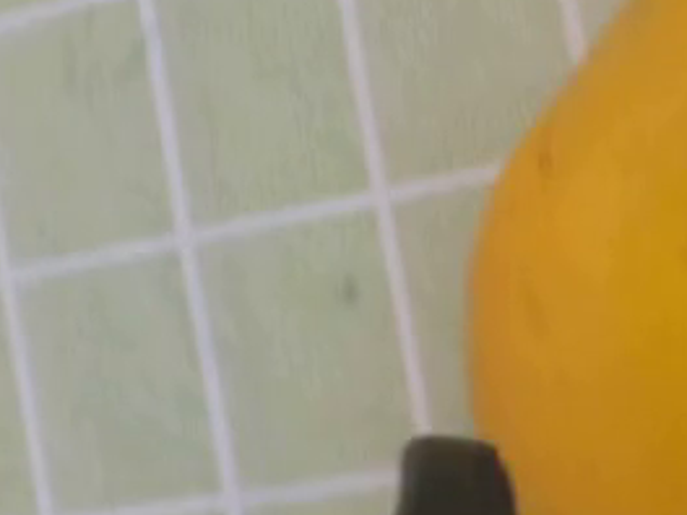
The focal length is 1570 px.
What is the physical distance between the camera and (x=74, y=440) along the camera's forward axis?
11.98 inches

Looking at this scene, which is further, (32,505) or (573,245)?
(32,505)

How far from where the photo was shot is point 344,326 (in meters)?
0.283

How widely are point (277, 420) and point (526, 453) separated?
78mm

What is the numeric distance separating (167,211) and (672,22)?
11.3 centimetres

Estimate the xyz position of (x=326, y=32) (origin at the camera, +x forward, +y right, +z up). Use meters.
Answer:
(0.284, -0.003, 0.041)

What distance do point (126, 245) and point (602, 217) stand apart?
0.116 meters

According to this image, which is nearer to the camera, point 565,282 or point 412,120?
point 565,282

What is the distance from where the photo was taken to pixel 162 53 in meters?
0.296

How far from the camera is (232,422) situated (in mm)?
291

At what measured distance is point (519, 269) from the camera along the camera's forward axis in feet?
0.722

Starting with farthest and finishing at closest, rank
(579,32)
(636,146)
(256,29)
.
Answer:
(256,29), (579,32), (636,146)

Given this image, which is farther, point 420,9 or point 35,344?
point 35,344

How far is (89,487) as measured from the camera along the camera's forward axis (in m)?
0.303

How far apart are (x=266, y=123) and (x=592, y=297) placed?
9.5 cm

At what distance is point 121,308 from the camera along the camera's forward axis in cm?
30.0

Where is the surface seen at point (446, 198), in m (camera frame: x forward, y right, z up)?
(0.276, 0.018, 0.010)

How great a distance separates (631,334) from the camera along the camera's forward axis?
0.684ft

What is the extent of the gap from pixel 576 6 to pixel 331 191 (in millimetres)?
54

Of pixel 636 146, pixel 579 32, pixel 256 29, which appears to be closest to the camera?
pixel 636 146

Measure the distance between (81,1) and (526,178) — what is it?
116 mm

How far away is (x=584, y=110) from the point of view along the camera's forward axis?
0.721 feet

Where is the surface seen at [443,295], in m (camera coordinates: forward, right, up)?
(0.276, 0.018, -0.007)
